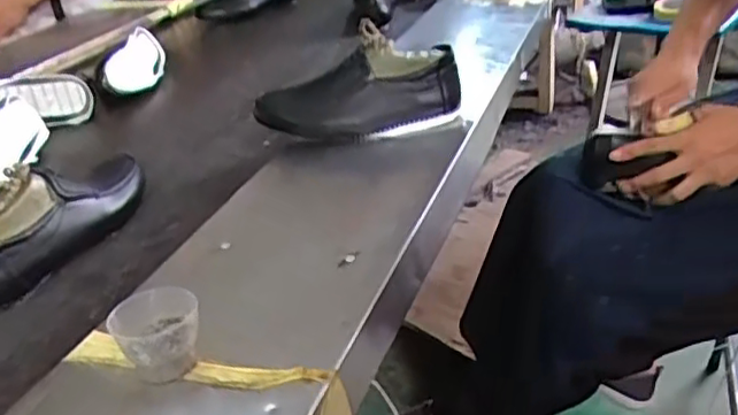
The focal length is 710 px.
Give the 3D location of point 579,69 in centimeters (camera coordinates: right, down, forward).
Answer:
(69.9, -45.7, 233.0)

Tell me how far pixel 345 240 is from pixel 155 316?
21.4 centimetres

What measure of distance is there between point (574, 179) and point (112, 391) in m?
0.640

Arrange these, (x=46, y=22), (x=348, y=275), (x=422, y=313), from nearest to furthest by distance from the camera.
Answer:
1. (x=348, y=275)
2. (x=422, y=313)
3. (x=46, y=22)

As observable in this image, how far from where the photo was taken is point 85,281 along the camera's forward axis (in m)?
0.725

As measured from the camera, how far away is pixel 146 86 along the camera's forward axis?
122.9 cm

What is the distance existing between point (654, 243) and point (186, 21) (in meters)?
1.315

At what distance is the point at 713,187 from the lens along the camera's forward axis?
2.775 ft

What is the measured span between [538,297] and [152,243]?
1.656ft

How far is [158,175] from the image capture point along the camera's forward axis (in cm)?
103.0

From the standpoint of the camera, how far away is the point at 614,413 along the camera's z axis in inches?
47.97

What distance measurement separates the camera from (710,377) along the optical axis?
3.998 ft

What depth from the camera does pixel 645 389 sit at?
118.2 cm

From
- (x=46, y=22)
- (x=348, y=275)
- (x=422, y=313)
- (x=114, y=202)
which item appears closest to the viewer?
(x=348, y=275)

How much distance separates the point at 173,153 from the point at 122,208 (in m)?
0.230

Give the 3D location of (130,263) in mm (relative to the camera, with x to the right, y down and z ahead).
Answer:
(-249, 59, 749)

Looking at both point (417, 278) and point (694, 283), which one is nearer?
point (417, 278)

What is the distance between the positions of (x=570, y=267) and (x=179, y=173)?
1.846 ft

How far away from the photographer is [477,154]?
96.1 centimetres

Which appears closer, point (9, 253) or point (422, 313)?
point (9, 253)

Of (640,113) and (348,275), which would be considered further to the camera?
(640,113)

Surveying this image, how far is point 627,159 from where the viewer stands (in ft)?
2.937

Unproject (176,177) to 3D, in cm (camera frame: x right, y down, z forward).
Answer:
(-27.8, -4.3, 103.4)
